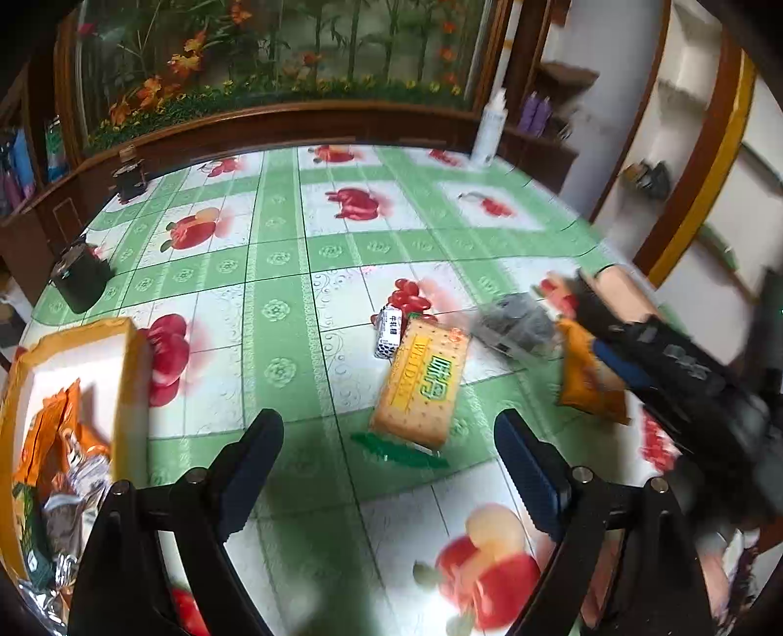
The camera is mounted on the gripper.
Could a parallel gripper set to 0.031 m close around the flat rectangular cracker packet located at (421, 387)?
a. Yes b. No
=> b.
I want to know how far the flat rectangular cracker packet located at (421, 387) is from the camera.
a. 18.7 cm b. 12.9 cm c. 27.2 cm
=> a.
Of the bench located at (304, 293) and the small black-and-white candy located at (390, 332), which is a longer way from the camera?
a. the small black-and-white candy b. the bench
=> b.
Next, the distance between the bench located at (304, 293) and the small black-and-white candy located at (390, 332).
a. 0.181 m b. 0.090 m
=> b.
